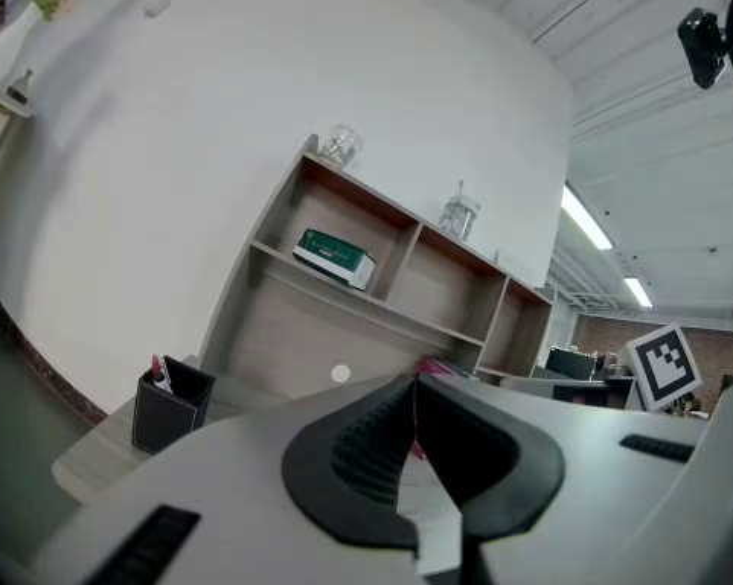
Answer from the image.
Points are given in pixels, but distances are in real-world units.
distance from the spot at [386, 113] to the spot at [540, 349] is roughly ninety-one centimetres
Straight-line distance, the spot at [450, 346] to the spot at [351, 140]: sixty-five centimetres.
The distance from the camera to the spot at [474, 264] is sixty-one centimetres.
The distance from the camera to the spot at [613, 264] comes out to two hundred eight centimetres.
Comparing the spot at [540, 349] and the spot at [351, 140], the more distant object is the spot at [540, 349].
Straight-line distance, the spot at [613, 264] to the spot at [474, 264]: three hundred forty-one centimetres.
The estimated depth of the spot at [450, 346] from the camera is sixty-nine centimetres.
